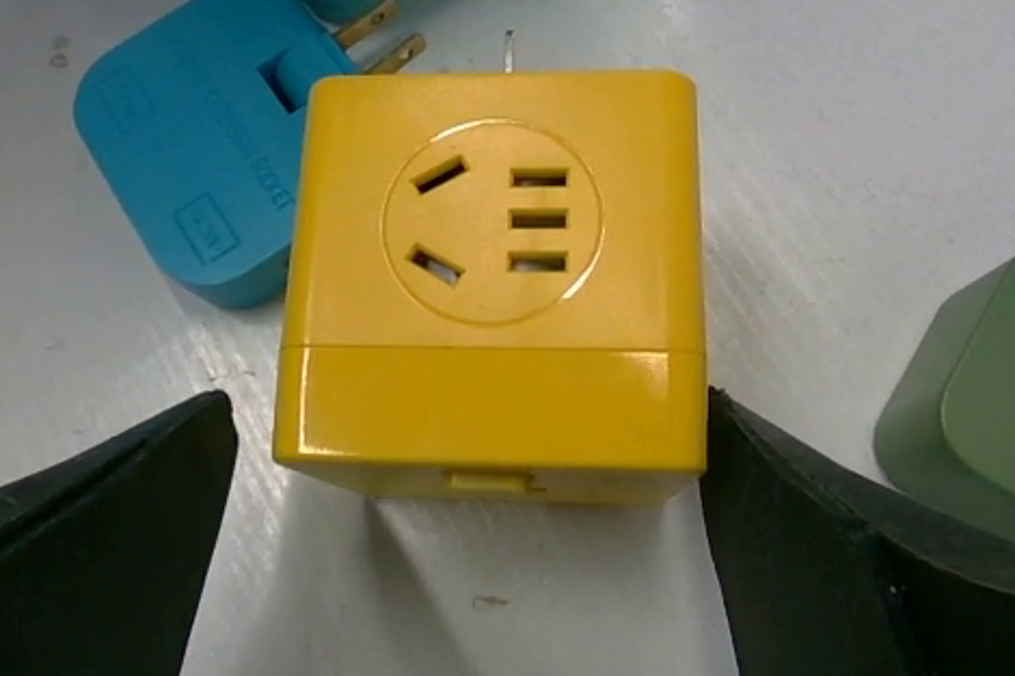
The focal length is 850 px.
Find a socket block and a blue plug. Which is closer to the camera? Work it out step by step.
Socket block: at (495, 331), depth ≈ 11.4 cm
Blue plug: at (186, 111), depth ≈ 17.9 cm
Compare the depths: 11.4 < 17.9
Answer: socket block
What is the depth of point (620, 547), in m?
0.161
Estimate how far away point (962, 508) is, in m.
0.139
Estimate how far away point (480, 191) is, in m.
0.120
